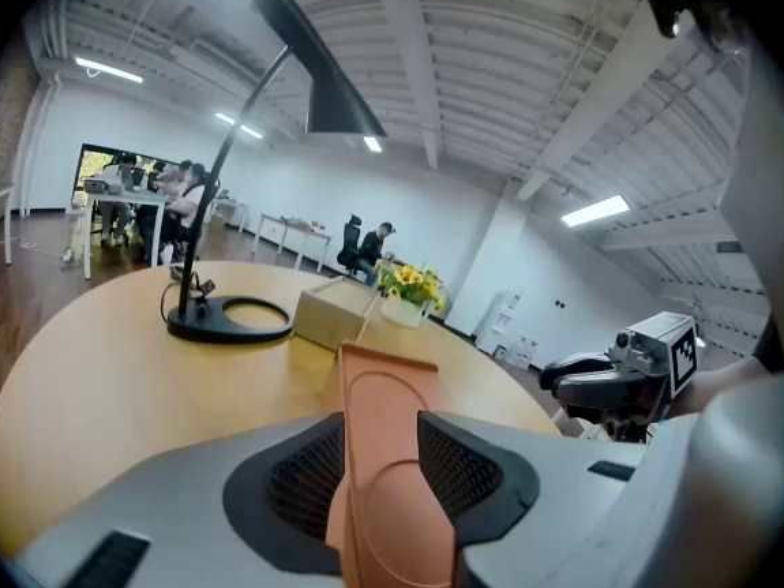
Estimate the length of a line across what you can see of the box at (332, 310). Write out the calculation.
True size ≈ 10.8 cm
Endpoints: (300, 296), (364, 325)
Apparent size = √((364 − 300)² + (325 − 296)²) = 70 px
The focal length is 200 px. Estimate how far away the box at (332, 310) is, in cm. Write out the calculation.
Distance = focal length × true size ÷ apparent size = 200 × 10.8 ÷ 70 = 30.9 cm
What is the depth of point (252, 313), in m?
0.301
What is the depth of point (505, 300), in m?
3.622
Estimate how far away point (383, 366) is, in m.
0.215
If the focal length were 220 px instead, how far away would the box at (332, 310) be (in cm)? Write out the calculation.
Distance = focal length × true size ÷ apparent size = 220 × 10.8 ÷ 70 = 33.9 cm
